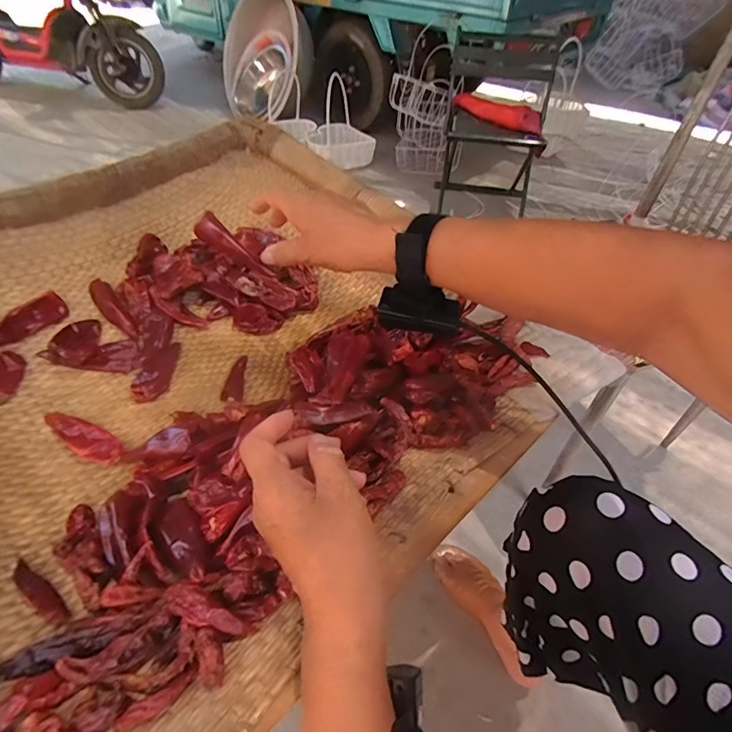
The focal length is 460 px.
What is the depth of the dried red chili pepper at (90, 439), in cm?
42.9
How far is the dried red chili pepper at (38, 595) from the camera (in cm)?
31.5
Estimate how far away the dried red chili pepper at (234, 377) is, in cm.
48.5
